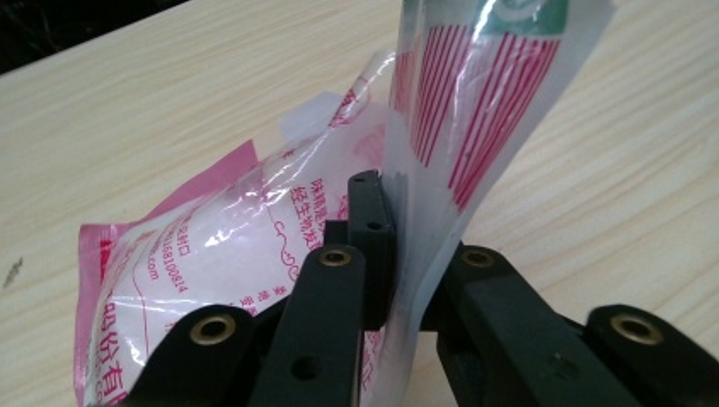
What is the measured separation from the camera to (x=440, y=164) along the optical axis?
68 mm

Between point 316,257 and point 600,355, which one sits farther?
point 316,257

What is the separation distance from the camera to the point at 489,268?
73 mm

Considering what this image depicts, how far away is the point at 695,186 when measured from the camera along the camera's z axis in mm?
149

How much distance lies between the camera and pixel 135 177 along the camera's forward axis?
0.681 ft

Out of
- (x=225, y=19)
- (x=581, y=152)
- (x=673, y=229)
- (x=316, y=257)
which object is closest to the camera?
(x=316, y=257)

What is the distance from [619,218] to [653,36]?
0.125 metres

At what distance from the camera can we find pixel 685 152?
159 mm

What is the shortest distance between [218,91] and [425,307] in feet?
0.705

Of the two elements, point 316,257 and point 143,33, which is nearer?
point 316,257

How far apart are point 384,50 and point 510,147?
19.5cm

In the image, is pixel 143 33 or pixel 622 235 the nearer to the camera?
pixel 622 235

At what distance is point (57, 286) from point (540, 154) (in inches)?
9.34

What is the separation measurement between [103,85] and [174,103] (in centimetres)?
7.5

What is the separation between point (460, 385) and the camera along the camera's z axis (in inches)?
2.74

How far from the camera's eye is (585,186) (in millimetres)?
158

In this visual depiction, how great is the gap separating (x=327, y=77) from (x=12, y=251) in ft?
0.641

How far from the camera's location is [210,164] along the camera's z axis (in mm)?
203

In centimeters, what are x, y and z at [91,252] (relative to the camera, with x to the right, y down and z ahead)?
(-13.3, 2.5, 18.2)

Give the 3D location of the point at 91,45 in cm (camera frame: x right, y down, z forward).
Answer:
(-22.5, -13.3, 30.7)

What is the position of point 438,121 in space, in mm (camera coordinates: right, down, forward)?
(14, -15, 66)

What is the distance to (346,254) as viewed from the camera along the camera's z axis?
2.98 inches

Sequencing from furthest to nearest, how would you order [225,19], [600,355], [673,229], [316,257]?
[225,19]
[673,229]
[316,257]
[600,355]
